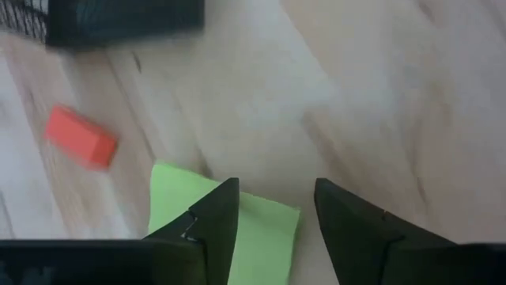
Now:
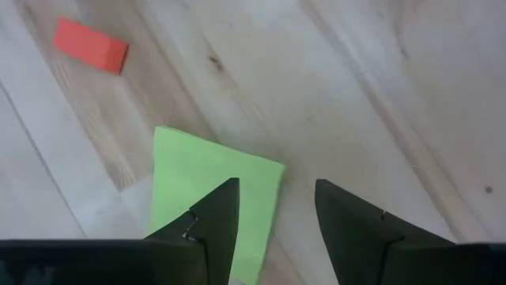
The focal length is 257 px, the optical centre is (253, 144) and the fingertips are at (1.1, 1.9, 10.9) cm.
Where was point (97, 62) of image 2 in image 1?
[86, 154]
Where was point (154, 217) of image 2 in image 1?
out of view
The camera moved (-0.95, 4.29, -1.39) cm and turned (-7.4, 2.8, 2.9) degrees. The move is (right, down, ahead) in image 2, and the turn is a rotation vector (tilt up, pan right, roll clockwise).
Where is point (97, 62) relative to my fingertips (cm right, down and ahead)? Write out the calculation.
Match in image 1: (86, 154)
Lens distortion: small
Without the rotation = (86, 154) rotated by (7.4, -2.8, -2.9) degrees = (67, 130)
Disparity in y = 130 - 62 = 68 px
Pixels from centre = 130 - 144 = -14 px
Depth = (focal length × move down - pixels from centre × move ahead) / disparity = (257 × 4.29 - (-14) × (-1.39)) / 68 = (1102.53 - 19.46) / 68 = 1083.07 / 68 = 15.9 cm
Right of the camera ≈ -9.8 cm
Down from the camera ≈ -5.1 cm
From the fingertips = (right, down, depth) - fingertips = (-9.8, -5.1, 15.9) - (1.1, 1.9, 10.9) = (-10.9, -7.0, 5.0) cm
Would the fingertips close on that exact spot? no
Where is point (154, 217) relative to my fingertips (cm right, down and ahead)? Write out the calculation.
Match in image 1: out of view, so can't triangulate
Estimated depth ≈ 16.1 cm
Right of the camera = (x - centre x) × depth / focal length = (154 - 253) × 16.1 / 257 = -6.2 cm
Down from the camera = (y - centre y) × depth / focal length = (217 - 144) × 16.1 / 257 = 4.6 cm
From the fingertips = (right, down, depth) - fingertips = (-6.2, 4.6, 16.1) - (1.1, 1.9, 10.9) = (-7.3, 2.7, 5.2) cm
Would the fingertips close on that exact spot? no
